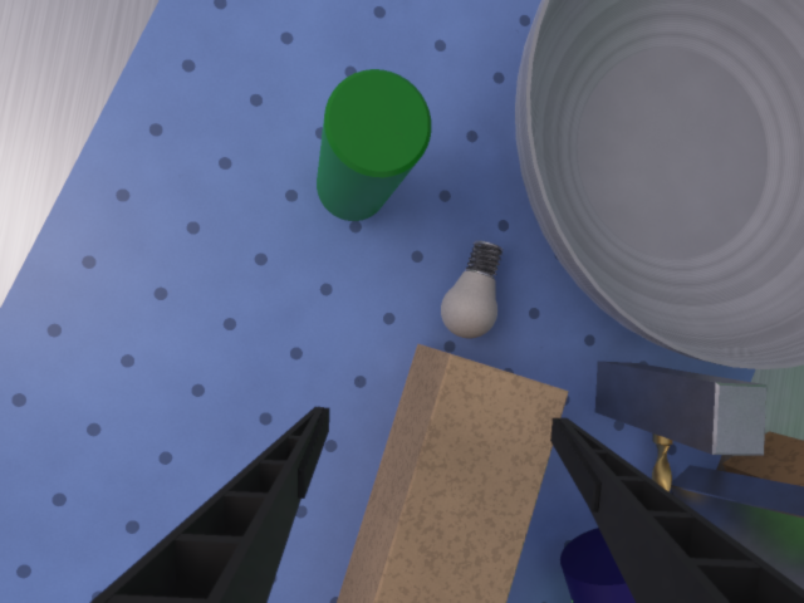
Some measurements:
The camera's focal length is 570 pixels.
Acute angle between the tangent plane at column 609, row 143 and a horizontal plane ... 0 deg
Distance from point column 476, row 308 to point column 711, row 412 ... 91 millimeters
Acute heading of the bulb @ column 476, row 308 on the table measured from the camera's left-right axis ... 72 deg
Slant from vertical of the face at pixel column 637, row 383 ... 0 deg
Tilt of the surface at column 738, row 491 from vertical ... 0 deg
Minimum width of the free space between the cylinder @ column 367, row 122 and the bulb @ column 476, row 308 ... 41 millimeters
